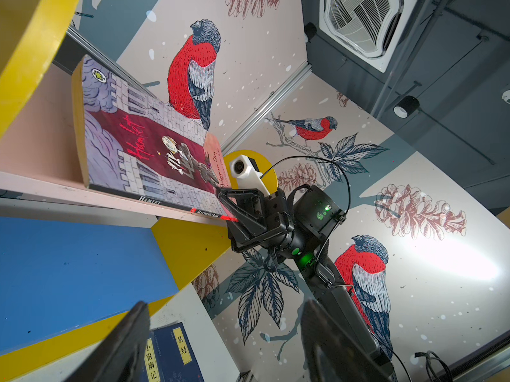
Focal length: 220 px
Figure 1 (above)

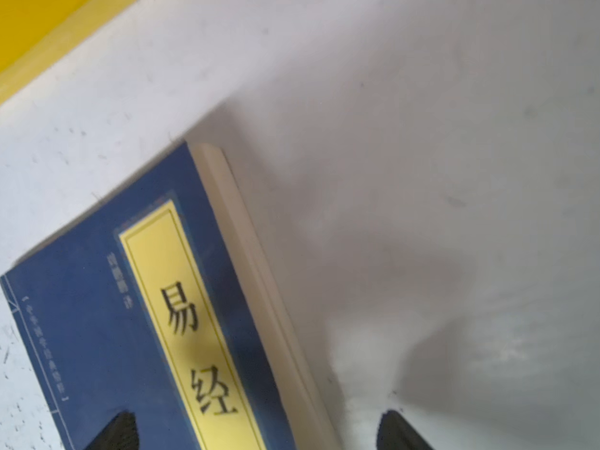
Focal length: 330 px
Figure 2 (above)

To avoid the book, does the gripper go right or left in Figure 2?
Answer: Right
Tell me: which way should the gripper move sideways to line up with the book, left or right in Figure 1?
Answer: Left
